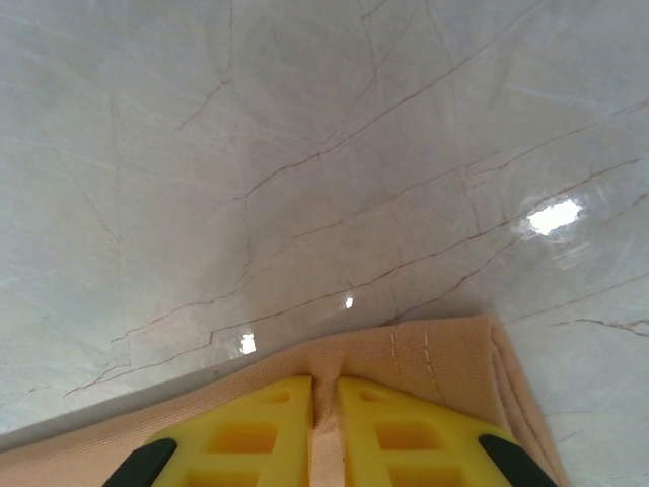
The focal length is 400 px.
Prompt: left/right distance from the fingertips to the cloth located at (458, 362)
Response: 2.6 cm to the right

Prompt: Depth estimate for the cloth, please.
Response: 7.8 cm

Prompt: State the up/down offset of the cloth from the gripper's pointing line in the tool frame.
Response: 1.7 cm up

